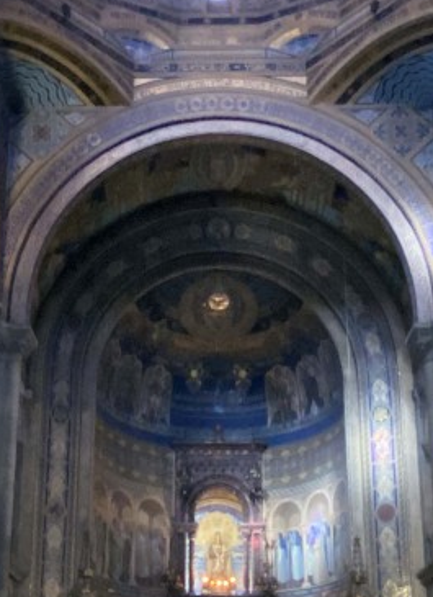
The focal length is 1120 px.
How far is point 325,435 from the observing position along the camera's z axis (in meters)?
33.5

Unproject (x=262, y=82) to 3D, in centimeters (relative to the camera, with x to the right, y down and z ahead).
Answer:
(109, -515, 2669)

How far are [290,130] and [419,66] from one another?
10.8ft

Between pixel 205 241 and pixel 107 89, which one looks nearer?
pixel 107 89

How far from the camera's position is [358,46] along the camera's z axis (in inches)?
991

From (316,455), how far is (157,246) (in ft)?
26.4

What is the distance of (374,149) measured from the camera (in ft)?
85.6

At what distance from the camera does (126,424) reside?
34.1m

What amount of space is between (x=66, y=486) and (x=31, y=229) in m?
7.92

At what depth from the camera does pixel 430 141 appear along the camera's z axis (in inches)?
1025

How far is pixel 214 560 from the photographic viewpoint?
34.9 m

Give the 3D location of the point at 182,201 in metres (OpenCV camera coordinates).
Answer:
(-0.96, -2.70, 31.23)

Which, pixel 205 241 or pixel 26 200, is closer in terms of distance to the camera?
pixel 26 200

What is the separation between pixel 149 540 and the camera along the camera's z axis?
1332 inches

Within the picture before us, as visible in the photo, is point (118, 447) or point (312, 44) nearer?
point (312, 44)

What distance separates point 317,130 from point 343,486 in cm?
1112

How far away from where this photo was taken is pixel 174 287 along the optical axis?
34.2 meters

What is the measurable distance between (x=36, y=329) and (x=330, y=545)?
1052 cm

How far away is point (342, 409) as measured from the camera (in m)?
32.6

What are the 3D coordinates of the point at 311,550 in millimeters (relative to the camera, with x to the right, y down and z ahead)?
(2805, 7452, 33104)

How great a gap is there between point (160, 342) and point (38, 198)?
34.0 ft
